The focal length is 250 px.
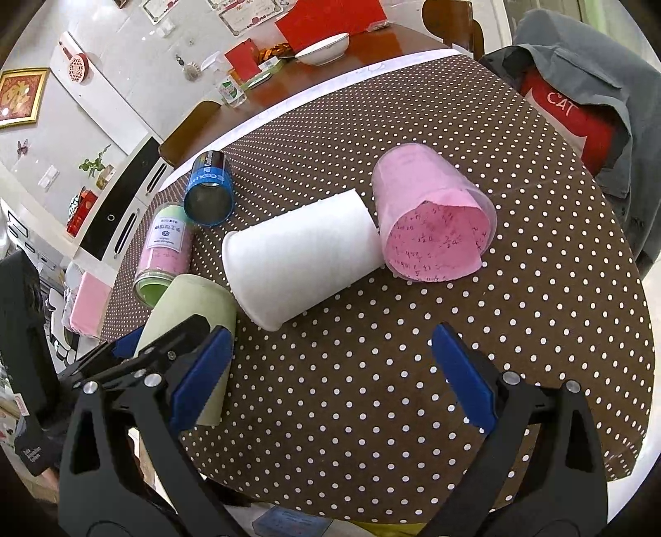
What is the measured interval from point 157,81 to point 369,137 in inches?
58.79

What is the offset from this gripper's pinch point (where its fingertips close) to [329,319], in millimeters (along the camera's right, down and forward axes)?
(-3, 8, 43)

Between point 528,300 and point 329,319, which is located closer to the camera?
point 528,300

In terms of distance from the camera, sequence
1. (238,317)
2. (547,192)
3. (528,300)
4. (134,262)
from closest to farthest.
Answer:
(528,300) < (547,192) < (238,317) < (134,262)

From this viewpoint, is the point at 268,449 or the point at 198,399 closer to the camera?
the point at 198,399

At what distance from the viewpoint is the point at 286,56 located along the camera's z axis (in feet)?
2.800

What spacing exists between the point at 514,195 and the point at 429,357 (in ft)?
0.433

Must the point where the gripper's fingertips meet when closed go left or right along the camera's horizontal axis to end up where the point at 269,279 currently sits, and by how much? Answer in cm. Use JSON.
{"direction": "left", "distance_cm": 3.5}

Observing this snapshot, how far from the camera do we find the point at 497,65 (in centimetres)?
33.8

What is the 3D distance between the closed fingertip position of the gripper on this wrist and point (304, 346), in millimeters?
53

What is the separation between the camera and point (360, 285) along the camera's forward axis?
0.574 ft

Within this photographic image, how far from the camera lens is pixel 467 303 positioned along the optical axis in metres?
0.134

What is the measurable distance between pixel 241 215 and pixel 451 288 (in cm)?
24.3

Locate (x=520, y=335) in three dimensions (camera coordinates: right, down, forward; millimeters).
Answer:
(106, 46, 109)

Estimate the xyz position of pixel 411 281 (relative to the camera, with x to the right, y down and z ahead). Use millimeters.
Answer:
(51, 18, 159)

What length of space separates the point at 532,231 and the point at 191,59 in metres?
1.517

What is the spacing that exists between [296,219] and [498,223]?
0.136 m

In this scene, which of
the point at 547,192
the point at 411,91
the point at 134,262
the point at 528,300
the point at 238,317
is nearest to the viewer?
the point at 528,300

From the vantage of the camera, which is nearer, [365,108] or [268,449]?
[268,449]

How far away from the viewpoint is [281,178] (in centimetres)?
29.4

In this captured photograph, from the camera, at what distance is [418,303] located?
0.150 metres

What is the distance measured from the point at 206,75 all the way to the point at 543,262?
4.943ft

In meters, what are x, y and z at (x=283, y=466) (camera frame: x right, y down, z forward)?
(-0.033, 0.142, 0.125)

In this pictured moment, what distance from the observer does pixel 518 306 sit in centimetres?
11.8

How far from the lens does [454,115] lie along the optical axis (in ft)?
0.727

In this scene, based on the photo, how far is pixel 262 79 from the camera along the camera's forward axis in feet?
2.569

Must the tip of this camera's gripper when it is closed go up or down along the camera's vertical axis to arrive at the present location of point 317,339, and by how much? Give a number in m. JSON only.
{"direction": "down", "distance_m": 0.021}
